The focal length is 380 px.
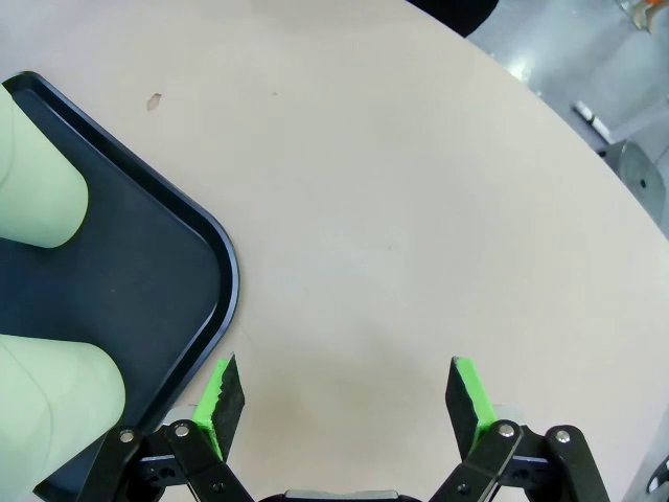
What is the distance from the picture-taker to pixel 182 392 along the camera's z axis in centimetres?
23.3

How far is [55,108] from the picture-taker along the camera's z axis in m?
0.25

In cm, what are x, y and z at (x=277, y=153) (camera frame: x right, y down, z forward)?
(-4.2, -7.9, 26.7)

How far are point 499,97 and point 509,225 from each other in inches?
4.89

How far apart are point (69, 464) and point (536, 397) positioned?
1.227 feet

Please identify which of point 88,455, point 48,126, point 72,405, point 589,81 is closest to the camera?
point 72,405

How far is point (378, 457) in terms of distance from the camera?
9.49 inches

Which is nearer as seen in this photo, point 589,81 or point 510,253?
point 510,253

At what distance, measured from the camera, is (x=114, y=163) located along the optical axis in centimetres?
24.9

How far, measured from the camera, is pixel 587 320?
0.922ft

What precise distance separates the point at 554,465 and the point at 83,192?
0.31 metres

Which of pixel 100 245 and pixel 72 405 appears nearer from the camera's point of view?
pixel 72 405

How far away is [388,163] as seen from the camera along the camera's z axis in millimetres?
277

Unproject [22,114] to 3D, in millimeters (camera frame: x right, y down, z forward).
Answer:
(-177, -83, 149)

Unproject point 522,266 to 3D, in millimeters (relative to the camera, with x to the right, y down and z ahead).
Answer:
(150, 4, 279)

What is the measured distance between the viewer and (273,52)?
0.28 m

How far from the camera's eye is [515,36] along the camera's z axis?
4.525ft

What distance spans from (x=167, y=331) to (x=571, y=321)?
0.32 meters

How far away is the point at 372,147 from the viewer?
0.911 feet

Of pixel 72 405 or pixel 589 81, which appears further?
pixel 589 81

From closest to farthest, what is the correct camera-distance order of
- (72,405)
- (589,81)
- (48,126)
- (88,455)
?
(72,405) < (88,455) < (48,126) < (589,81)

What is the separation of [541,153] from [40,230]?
408 millimetres

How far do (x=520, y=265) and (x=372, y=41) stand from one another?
9.04 inches
